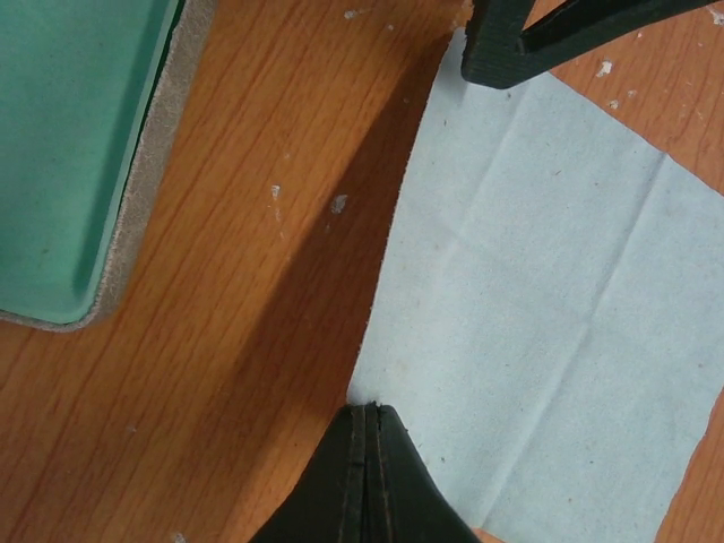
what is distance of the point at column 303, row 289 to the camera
127 mm.
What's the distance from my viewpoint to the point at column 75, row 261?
115 mm.
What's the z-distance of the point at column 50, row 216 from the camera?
115 mm.
